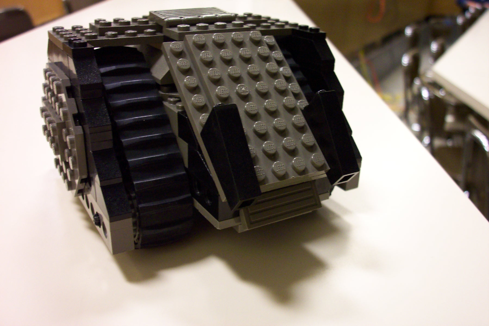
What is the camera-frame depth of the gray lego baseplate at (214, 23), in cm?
21.8
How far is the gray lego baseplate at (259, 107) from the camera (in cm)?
17.1
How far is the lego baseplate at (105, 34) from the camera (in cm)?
20.0
